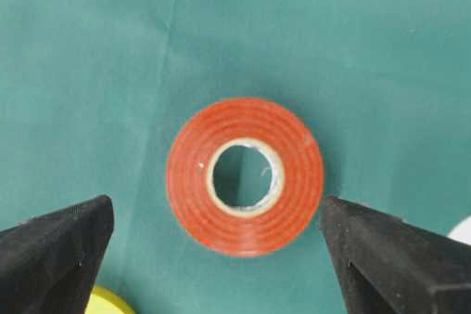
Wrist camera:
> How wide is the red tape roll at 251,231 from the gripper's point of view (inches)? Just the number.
2.8
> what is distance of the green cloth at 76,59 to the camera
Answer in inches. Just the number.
11.2
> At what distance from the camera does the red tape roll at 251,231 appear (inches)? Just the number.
10.9
